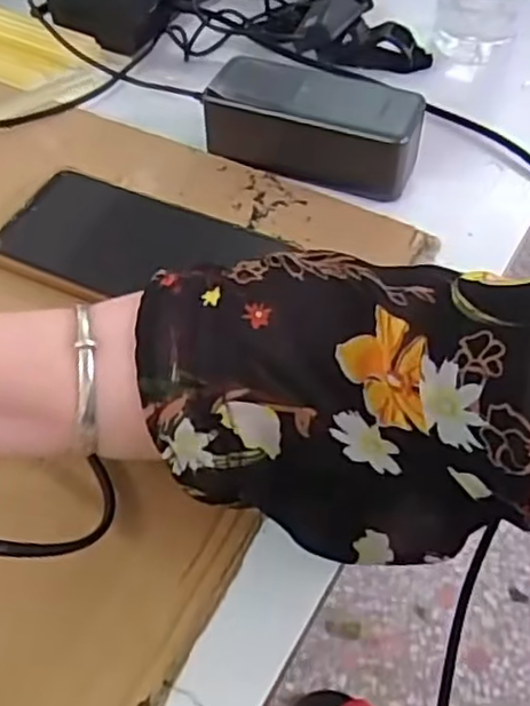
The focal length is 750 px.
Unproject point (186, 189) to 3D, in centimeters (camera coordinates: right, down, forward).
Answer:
(-4.9, -10.1, 45.7)

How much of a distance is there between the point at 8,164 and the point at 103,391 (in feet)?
0.832

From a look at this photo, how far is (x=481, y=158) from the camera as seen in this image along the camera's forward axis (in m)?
0.481

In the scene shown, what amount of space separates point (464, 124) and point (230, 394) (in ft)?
0.994

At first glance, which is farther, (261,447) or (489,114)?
(489,114)

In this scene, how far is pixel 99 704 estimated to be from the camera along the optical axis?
0.286 m

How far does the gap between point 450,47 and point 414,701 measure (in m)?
0.837

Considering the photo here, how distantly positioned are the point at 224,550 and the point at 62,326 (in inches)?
4.48

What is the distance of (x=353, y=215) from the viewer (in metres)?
0.445

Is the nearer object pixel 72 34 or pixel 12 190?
pixel 12 190

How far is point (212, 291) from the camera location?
0.306m

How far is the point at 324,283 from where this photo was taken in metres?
0.308

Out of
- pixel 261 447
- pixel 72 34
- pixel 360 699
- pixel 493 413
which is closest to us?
pixel 493 413

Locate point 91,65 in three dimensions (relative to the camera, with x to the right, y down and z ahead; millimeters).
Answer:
(-125, -207, 523)

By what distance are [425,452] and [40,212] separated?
26.3cm

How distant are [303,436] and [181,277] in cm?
8.3

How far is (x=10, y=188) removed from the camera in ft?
1.526

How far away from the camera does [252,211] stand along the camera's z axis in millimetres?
445

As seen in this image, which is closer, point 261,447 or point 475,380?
point 475,380

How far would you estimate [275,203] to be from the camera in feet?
1.471

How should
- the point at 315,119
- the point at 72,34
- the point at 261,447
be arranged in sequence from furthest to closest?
the point at 72,34 > the point at 315,119 > the point at 261,447

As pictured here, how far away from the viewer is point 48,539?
0.328 m

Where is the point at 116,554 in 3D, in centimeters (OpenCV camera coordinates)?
(-6.1, 8.1, 32.0)
